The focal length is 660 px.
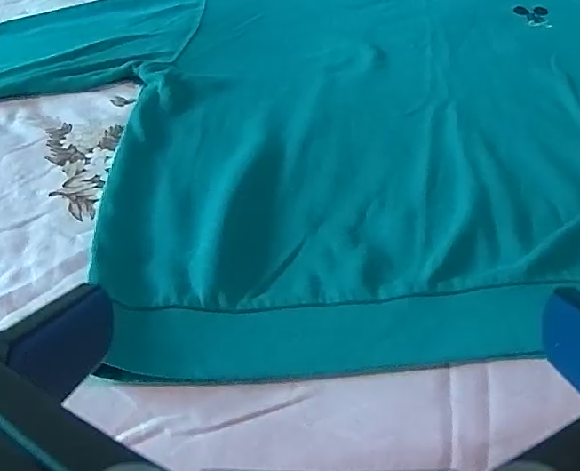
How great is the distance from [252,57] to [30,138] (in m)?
0.195

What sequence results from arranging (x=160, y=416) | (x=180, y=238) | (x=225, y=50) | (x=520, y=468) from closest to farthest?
(x=520, y=468) < (x=160, y=416) < (x=180, y=238) < (x=225, y=50)

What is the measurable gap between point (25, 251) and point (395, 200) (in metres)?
0.234

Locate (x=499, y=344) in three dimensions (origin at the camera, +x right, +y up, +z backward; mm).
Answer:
(104, -57, -319)

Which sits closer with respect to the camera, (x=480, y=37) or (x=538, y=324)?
(x=538, y=324)

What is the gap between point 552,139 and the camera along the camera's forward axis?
436 millimetres

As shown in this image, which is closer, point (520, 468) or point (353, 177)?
point (520, 468)

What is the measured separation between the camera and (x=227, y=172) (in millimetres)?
425

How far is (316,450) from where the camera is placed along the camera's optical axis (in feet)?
0.959

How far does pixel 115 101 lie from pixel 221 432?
1.007 feet

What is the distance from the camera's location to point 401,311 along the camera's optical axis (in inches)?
13.39

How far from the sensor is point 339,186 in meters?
0.417

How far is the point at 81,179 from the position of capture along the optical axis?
0.442 meters

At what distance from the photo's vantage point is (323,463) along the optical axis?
0.943ft

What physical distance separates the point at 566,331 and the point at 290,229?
271 millimetres

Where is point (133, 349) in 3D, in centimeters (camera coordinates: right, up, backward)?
(-8.0, -6.0, -33.3)

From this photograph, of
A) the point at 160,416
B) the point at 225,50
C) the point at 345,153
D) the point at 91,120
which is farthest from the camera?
the point at 225,50

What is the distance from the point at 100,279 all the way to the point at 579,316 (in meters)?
0.287

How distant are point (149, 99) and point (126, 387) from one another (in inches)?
9.54

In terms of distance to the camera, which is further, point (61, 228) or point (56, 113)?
point (56, 113)

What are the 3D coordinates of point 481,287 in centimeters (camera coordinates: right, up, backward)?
(10.2, -2.9, -34.4)

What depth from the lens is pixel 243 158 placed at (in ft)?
1.415

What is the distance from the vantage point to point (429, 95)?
487 mm
